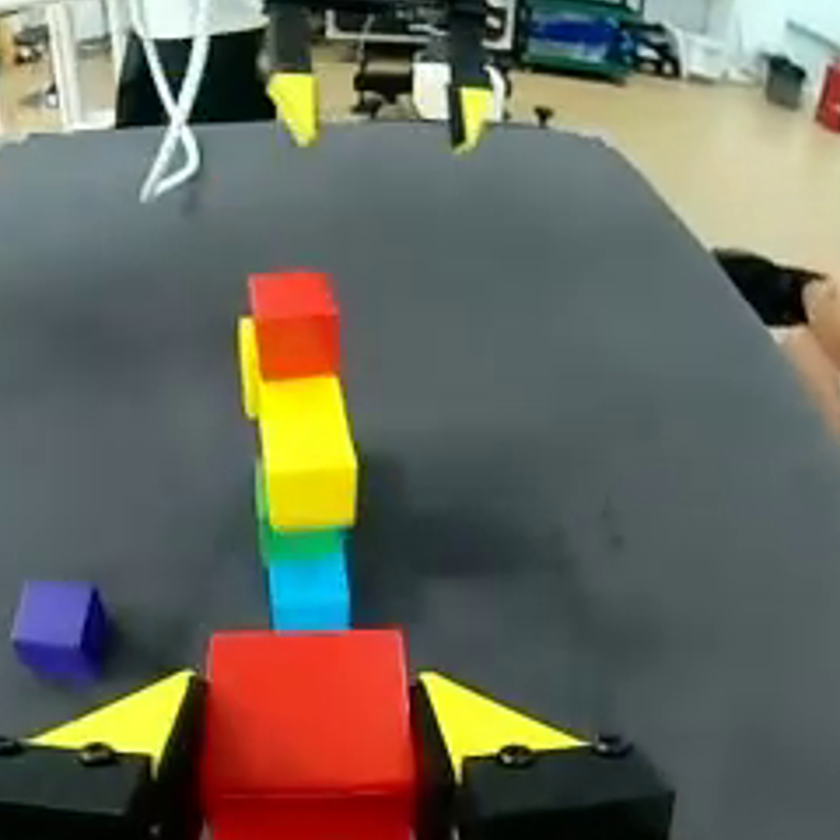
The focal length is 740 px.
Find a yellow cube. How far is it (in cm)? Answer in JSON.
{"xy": [306, 449], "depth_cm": 25.4}
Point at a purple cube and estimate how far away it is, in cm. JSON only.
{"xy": [57, 614], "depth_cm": 26.6}
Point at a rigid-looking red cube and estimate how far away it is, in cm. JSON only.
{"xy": [306, 712], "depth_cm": 9.9}
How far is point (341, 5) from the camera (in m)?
0.377
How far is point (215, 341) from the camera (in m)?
0.449
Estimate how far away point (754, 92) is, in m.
3.837
